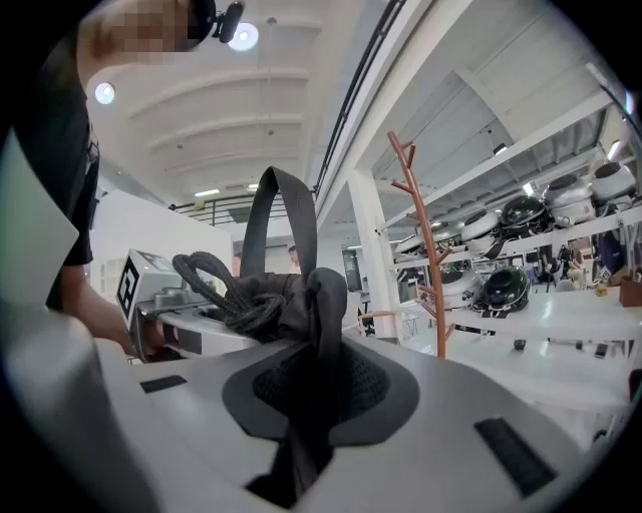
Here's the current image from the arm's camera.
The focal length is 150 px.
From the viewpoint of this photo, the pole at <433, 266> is 1.7 ft away.
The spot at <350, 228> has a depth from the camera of 15.6 ft.
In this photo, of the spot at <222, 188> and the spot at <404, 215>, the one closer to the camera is the spot at <404, 215>.
